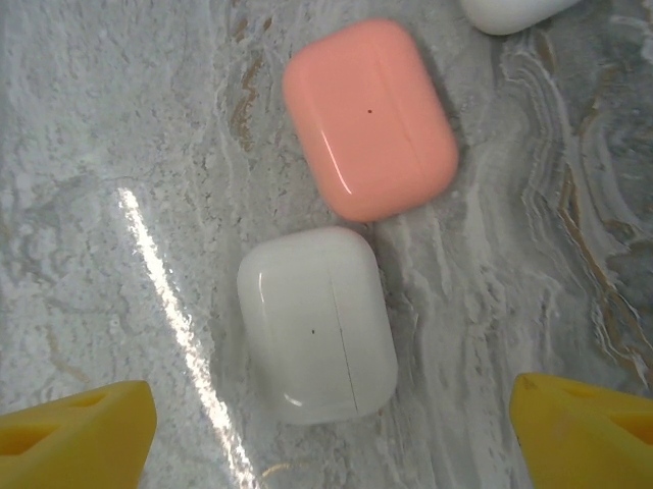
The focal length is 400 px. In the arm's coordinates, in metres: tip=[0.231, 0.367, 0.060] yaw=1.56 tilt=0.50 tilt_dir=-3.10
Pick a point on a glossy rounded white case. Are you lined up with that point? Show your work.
Glossy rounded white case: at (315, 323)
Going straight down, the gripper lands at: (334, 370)
Offset right in the picture ≈ -0.005 m
Offset up in the picture ≈ 0.014 m
Picture right, in the arm's axes = (cos(yaw), sin(yaw)) = (cos(1.56), sin(1.56)) = (0.011, 1.000)
Picture up, in the arm's axes = (-sin(yaw), cos(yaw)) = (-1.000, 0.011)
Move = offset right × picture right + offset up × picture up = -0.005 × (0.011, 1.000) + 0.014 × (-1.000, 0.011) = (-0.014, -0.005) m
New position = tip + move = (0.231, 0.367) + (-0.014, -0.005) = (0.217, 0.362) m
Distance to move = √((-0.014)² + (-0.005)²) = 0.015 m
Lined up (within 0.02 m)? 0.015 < 0.02, so yes
